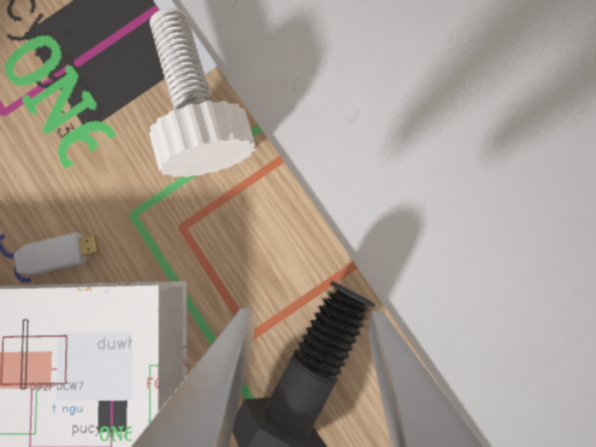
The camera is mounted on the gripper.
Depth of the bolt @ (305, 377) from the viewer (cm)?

Its depth is about 14.5 centimeters.

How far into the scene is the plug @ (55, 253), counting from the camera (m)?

Roughly 0.174 meters.

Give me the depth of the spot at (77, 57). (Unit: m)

0.188 meters or so.

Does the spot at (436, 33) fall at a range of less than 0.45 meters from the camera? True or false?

True

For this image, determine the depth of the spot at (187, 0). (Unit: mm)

The spot at (187, 0) sits about 190 millimeters away.

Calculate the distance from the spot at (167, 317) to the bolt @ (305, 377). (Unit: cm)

5.8 centimeters

